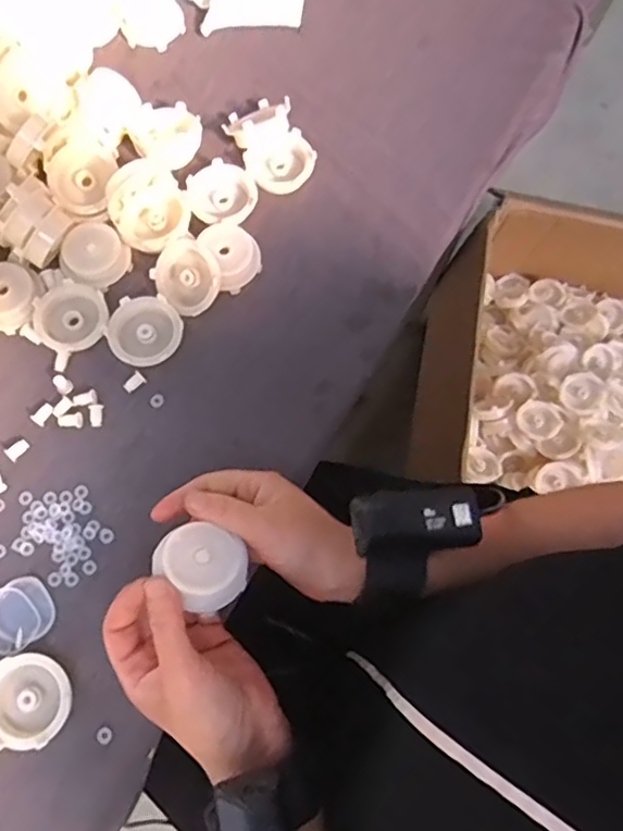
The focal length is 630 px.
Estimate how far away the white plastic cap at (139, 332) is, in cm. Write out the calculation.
Opposite edges: (105, 332), (183, 332)
Physical size ≈ 5.8 cm
Apparent size = 183 - 105 = 78 px
Distance = focal length · physical size / apparent size = 630 · 5.8 / 78 = 46.8 cm
